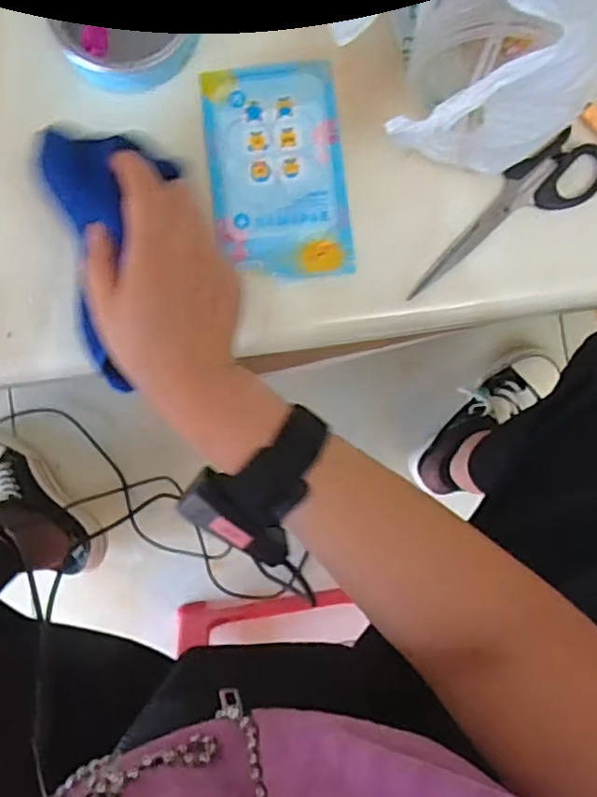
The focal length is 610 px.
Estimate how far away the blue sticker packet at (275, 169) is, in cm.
40.1
